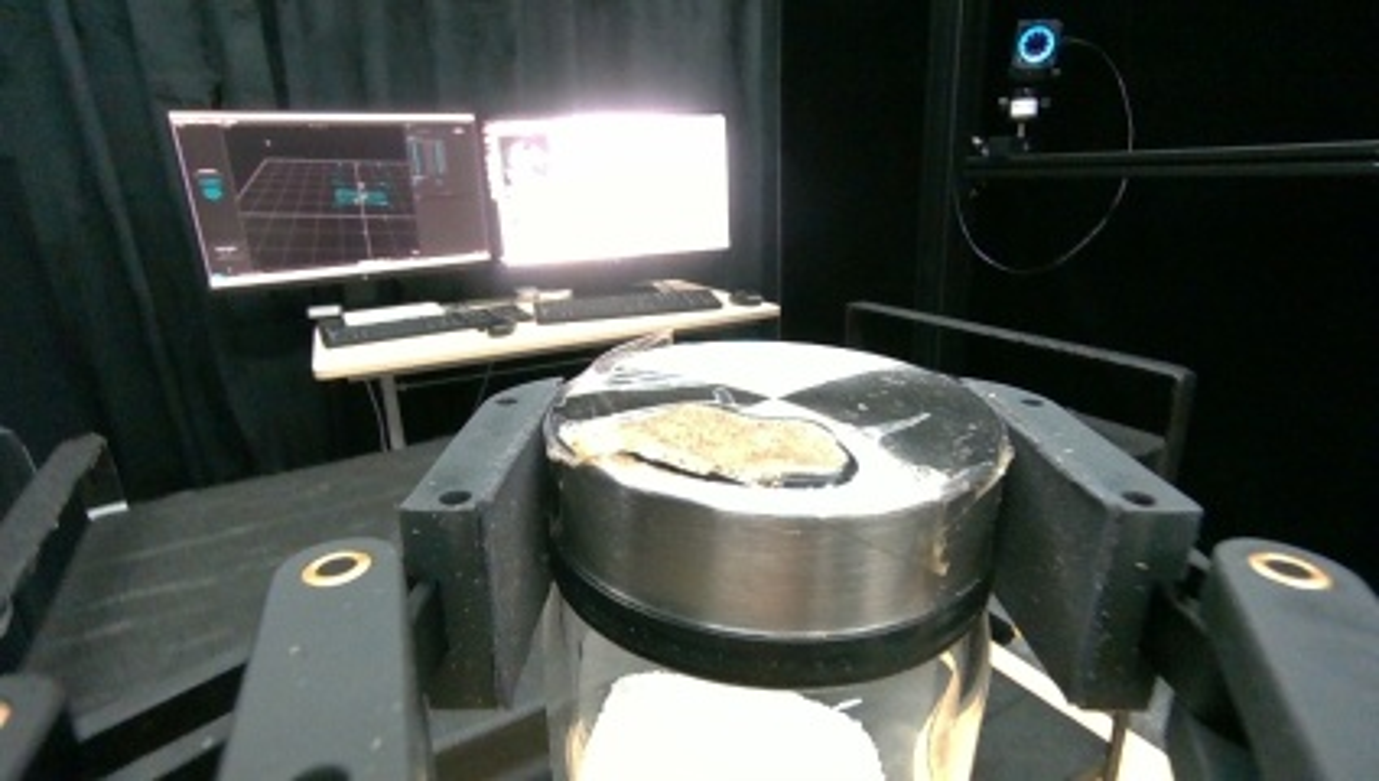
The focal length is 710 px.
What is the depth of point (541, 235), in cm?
197.4
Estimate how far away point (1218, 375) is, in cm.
107.1
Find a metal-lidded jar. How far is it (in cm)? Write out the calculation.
Position in the image: (778, 466)
Edges: (554, 561), (990, 561)
Span in the image = 990 - 554 = 436 px
Physical span ~ 4.9 cm
Depth = focal length * physical span / span in the image = 710 * 4.9 / 436 = 8.0 cm
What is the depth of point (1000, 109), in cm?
131.2
